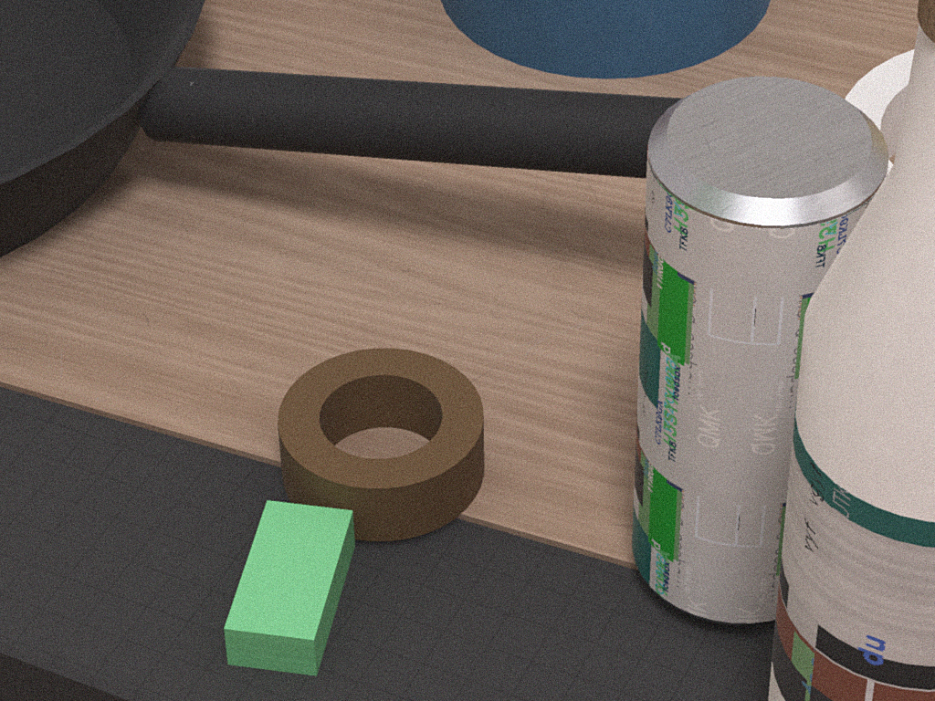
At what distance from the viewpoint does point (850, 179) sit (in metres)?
0.563

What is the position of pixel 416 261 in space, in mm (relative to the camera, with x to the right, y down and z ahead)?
(-15, -26, 755)

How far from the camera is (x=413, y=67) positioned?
2.714ft

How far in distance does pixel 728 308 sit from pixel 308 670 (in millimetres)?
144

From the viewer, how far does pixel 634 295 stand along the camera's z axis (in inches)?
29.22

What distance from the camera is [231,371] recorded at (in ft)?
2.362

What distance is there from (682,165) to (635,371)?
157mm

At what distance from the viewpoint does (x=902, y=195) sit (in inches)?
19.33

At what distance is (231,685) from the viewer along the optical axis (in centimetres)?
63.7

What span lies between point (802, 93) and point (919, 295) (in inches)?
4.20

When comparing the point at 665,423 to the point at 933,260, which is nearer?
the point at 933,260

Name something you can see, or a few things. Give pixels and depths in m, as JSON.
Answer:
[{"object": "can", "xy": [734, 326], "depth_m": 0.578}]

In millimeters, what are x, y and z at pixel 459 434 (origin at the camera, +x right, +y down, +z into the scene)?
(-2, 22, 672)

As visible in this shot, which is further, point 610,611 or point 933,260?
point 610,611

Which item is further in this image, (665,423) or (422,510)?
(422,510)

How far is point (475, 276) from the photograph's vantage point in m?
0.749

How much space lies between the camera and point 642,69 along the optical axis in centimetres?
82.0

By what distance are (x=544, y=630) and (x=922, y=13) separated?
23.2 centimetres
